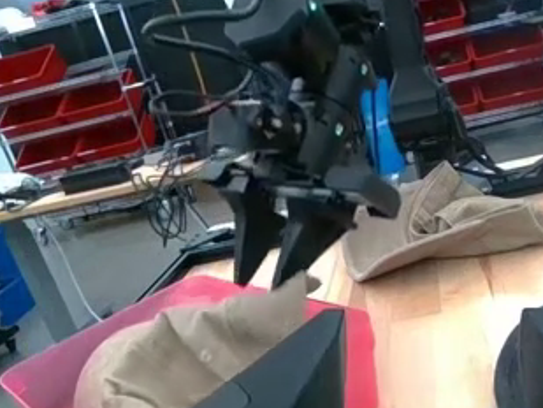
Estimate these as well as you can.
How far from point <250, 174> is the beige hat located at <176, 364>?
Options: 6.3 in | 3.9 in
6.3 in
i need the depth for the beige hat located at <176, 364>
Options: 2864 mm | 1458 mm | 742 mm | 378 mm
378 mm
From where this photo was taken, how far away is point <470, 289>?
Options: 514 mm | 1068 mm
514 mm
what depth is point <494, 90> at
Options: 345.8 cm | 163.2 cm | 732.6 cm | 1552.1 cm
345.8 cm
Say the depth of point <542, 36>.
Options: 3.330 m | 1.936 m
3.330 m
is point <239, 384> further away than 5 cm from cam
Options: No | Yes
Yes
